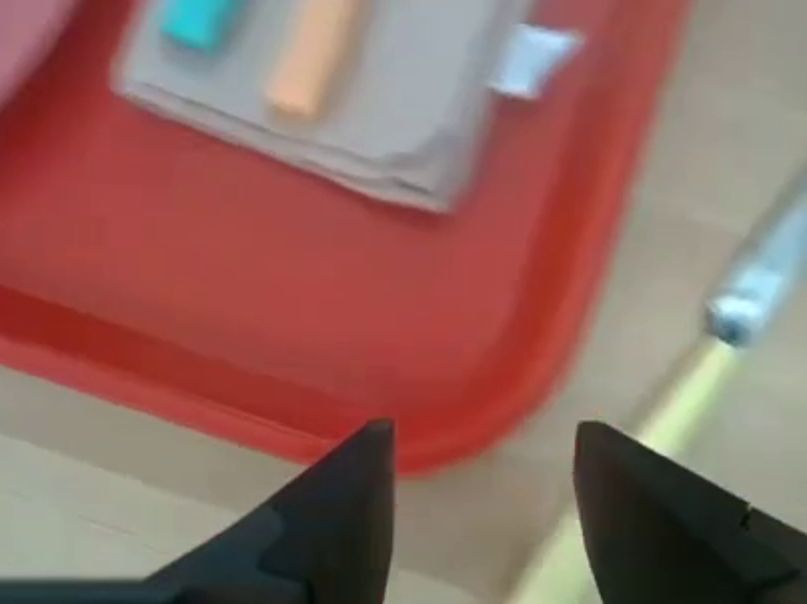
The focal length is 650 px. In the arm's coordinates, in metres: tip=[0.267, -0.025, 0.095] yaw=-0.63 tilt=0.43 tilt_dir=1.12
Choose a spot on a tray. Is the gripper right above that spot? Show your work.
Tray: at (103, 251)
Going straight down, the gripper lands at: (487, 430)
Error right in the image ≈ -0.134 m
Error up in the image ≈ 0.060 m
Image right, in the arm's axes = (cos(yaw), sin(yaw)) = (cos(-0.63), sin(-0.63)) = (0.808, -0.589)
Image up, in the arm's axes = (-sin(yaw), cos(yaw)) = (0.589, 0.808)
Move = error right * image right + error up * image up = -0.134 * (0.808, -0.589) + 0.060 * (0.589, 0.808) = (-0.073, 0.127) m
New position = tip + move = (0.267, -0.025) + (-0.073, 0.127) = (0.194, 0.102) m
Length of the move = sqrt((-0.073)^2 + 0.127^2) = 0.146 m
Lined up (within 0.02 m)? 0.146 >= 0.02, so no
